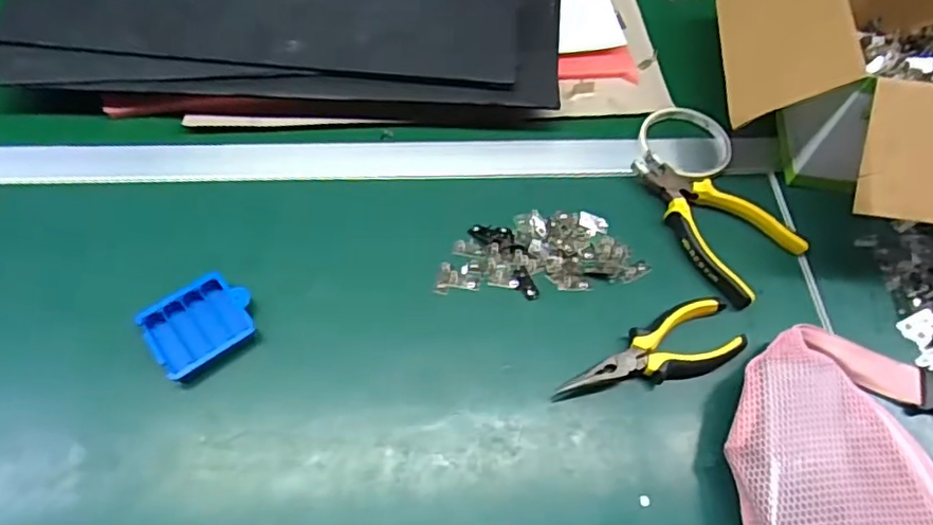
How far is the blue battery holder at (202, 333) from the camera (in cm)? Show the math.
Edges: (151, 352), (249, 292)
Physical size across the view ≈ 8.9 cm
Apparent size = √((249 - 151)² + (352 - 292)²) = 115 px
Focal length ≈ 630 px
Distance = focal length · physical size / apparent size = 630 · 8.9 / 115 = 48.8 cm
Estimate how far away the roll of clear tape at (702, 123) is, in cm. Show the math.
Edges: (637, 142), (731, 142)
Physical size across the view ≈ 9.0 cm
Apparent size = 731 - 637 = 94 px
Distance = focal length · physical size / apparent size = 630 · 9.0 / 94 = 60.3 cm
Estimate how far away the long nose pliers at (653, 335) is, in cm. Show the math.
Edges: (553, 396), (724, 307)
Physical size across the view ≈ 15.2 cm
Apparent size = √((724 - 553)² + (396 - 307)²) = 193 px
Distance = focal length · physical size / apparent size = 630 · 15.2 / 193 = 49.6 cm
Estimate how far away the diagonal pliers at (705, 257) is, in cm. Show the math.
Edges: (631, 166), (755, 293)
Physical size across the view ≈ 15.8 cm
Apparent size = √((755 - 631)² + (293 - 166)²) = 177 px
Distance = focal length · physical size / apparent size = 630 · 15.8 / 177 = 56.2 cm
